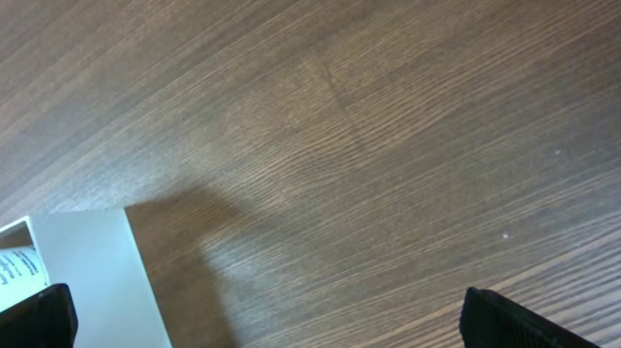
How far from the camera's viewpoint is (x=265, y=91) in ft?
1.112

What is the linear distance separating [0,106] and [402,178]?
41.9cm

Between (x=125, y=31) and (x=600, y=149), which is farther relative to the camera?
(x=125, y=31)

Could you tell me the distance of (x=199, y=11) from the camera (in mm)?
355

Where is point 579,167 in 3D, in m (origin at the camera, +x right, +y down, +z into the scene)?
(0.182, -0.005, 0.289)

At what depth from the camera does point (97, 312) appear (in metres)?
0.287

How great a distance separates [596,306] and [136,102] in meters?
0.394

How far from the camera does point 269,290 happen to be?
0.333 metres

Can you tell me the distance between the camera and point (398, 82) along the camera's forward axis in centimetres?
31.6

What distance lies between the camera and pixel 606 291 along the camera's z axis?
28.4 centimetres

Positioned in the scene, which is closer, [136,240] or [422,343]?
[422,343]

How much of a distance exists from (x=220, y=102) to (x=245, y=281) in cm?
15.5

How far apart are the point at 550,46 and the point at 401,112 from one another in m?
0.111

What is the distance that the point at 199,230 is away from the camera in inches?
13.69

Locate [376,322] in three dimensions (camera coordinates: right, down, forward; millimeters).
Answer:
(49, 112, 314)

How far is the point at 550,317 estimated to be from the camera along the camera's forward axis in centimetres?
29.0

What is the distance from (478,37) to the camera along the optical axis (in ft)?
0.998

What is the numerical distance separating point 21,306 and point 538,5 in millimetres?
345

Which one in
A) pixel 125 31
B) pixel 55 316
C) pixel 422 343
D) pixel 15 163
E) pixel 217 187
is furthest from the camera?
pixel 15 163

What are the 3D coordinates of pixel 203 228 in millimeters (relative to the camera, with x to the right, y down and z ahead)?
(-94, 47, 347)

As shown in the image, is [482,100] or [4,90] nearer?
[482,100]

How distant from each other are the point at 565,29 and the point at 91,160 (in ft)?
1.346

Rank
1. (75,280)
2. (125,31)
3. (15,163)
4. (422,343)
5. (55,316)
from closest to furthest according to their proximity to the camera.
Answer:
1. (55,316)
2. (75,280)
3. (422,343)
4. (125,31)
5. (15,163)
